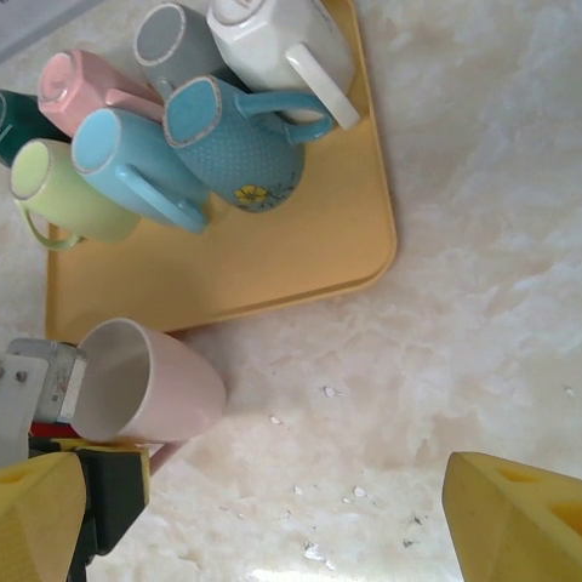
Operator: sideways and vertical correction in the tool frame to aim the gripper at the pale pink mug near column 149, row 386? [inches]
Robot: Left by 3 in, then down by 4 in
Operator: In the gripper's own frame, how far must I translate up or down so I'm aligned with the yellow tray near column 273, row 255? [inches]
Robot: Down by 3 in
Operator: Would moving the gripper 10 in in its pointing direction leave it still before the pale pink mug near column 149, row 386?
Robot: Nope
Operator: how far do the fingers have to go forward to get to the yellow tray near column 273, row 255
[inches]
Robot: Around 12 in
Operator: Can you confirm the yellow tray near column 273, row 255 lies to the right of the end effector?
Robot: Yep
